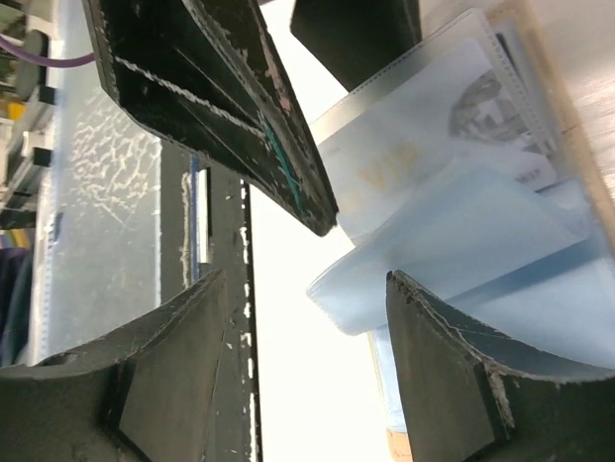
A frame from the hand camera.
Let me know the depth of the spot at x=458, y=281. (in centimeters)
around 15.2cm
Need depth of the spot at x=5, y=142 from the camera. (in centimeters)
around 86.9cm
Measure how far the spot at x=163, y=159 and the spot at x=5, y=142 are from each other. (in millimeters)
around 719mm
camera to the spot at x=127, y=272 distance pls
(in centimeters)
around 39.8cm
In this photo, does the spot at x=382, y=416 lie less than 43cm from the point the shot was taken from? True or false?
true
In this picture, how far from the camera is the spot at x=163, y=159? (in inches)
around 14.2in
